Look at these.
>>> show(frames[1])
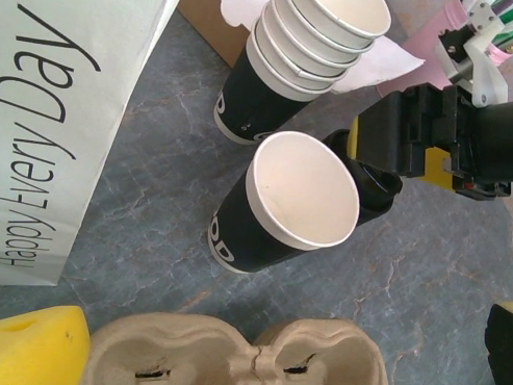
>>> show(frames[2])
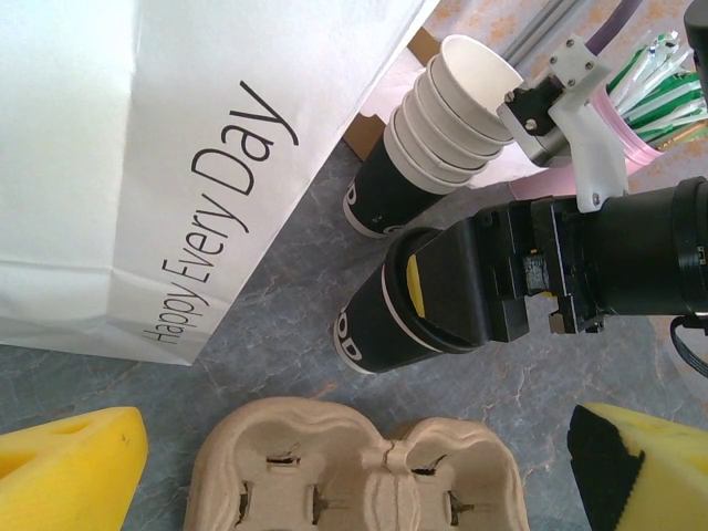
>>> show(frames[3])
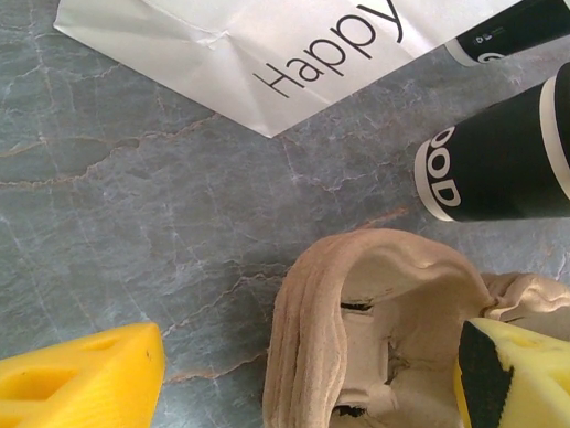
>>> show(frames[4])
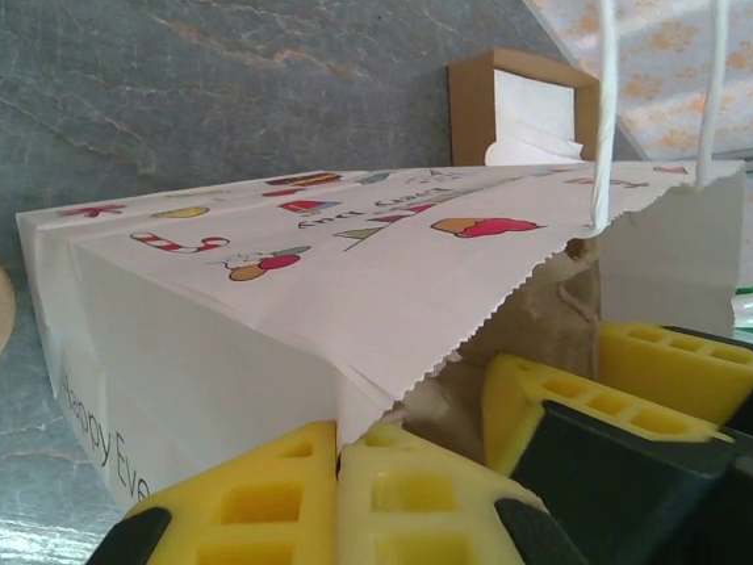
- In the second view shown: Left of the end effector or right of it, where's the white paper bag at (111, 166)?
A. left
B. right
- A
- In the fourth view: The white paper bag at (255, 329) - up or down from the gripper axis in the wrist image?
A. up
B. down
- A
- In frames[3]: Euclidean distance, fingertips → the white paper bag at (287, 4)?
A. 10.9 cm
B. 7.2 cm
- A
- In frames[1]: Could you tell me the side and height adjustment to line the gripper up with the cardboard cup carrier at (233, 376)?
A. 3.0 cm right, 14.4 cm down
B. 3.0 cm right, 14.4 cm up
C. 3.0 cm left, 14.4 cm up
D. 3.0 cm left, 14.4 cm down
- D
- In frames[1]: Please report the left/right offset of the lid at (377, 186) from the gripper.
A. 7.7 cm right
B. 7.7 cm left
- A
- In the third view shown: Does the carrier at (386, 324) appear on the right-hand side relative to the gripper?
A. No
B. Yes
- B
